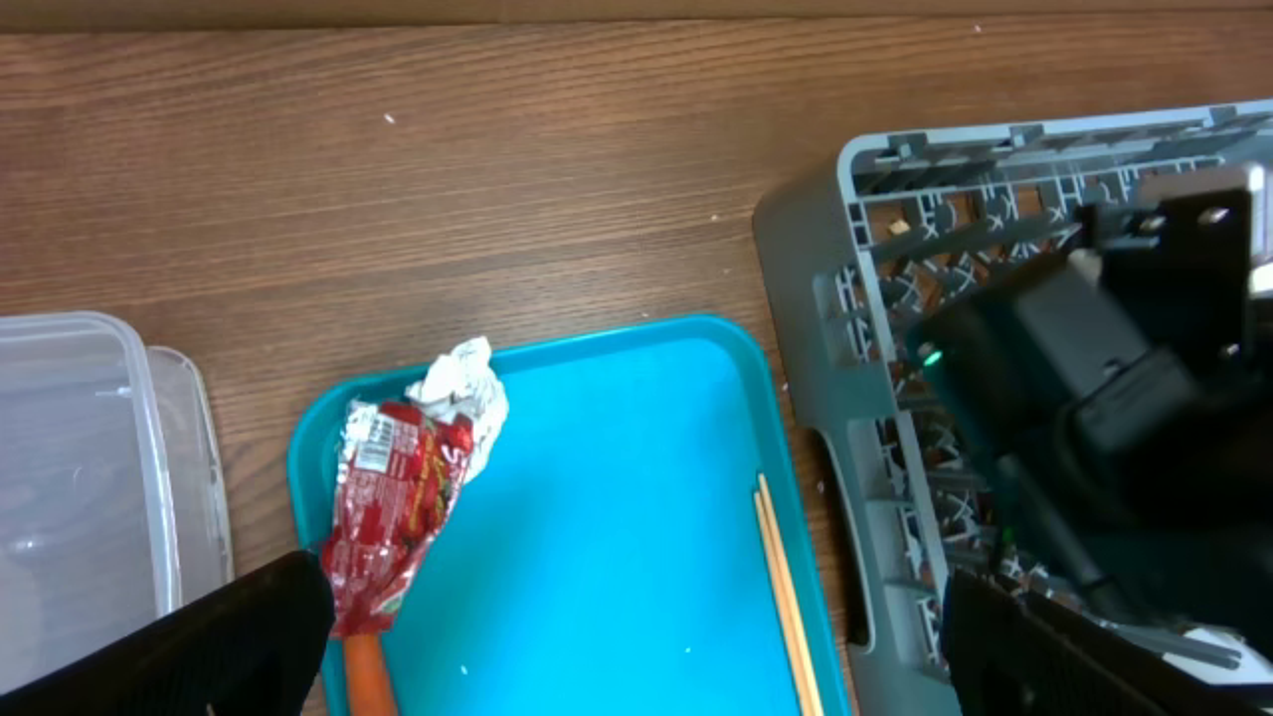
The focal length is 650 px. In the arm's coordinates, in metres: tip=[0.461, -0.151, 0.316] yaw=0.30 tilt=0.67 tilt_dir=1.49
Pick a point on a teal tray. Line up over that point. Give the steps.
Teal tray: at (589, 607)
Where the gripper would land: (487, 493)
Error right in the picture ≈ 0.066 m
Error up in the picture ≈ -0.070 m
Picture right, in the arm's axes = (cos(yaw), sin(yaw)) = (cos(0.30), sin(0.30)) = (0.955, 0.296)
Picture up, in the arm's axes = (-sin(yaw), cos(yaw)) = (-0.296, 0.955)
Move = error right * picture right + error up * picture up = 0.066 * (0.955, 0.296) + (-0.070) * (-0.296, 0.955) = (0.084, -0.047) m
Target = tip + move = (0.461, -0.151) + (0.084, -0.047) = (0.545, -0.198) m
Length of the move = sqrt(0.084^2 + (-0.047)^2) = 0.096 m
Lined up before the move (within 0.02 m)? 0.096 >= 0.02, so no
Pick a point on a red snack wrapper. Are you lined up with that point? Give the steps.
Red snack wrapper: at (404, 456)
Where the gripper would land: (487, 493)
Error right in the picture ≈ -0.048 m
Error up in the picture ≈ 0.022 m
Picture right, in the arm's axes = (cos(yaw), sin(yaw)) = (cos(0.30), sin(0.30)) = (0.955, 0.296)
Picture up, in the arm's axes = (-sin(yaw), cos(yaw)) = (-0.296, 0.955)
Move = error right * picture right + error up * picture up = -0.048 * (0.955, 0.296) + 0.022 * (-0.296, 0.955) = (-0.052, 0.007) m
Target = tip + move = (0.461, -0.151) + (-0.052, 0.007) = (0.409, -0.144) m
Length of the move = sqrt((-0.052)^2 + 0.007^2) = 0.052 m
Lined up (within 0.02 m)? 0.052 >= 0.02, so no
